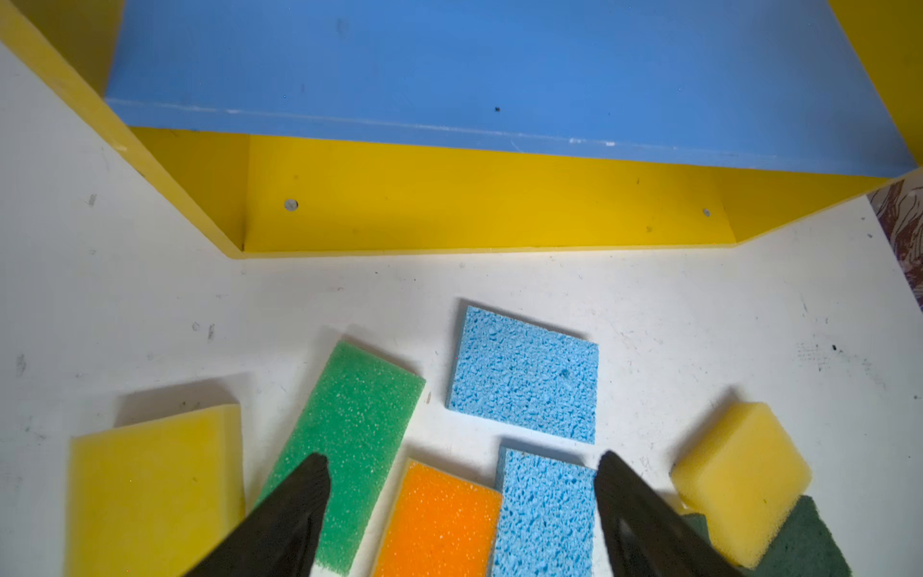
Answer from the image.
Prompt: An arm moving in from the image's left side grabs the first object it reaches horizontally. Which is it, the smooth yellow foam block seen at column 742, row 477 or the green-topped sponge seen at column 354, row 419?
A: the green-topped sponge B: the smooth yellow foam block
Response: A: the green-topped sponge

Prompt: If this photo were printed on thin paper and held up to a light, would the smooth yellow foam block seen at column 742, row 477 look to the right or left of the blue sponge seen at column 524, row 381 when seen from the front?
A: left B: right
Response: B: right

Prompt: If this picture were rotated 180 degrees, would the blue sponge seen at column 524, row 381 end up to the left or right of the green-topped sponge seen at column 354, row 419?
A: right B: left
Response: B: left

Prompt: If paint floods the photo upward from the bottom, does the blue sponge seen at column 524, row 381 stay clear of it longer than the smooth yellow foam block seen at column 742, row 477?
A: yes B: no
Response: A: yes

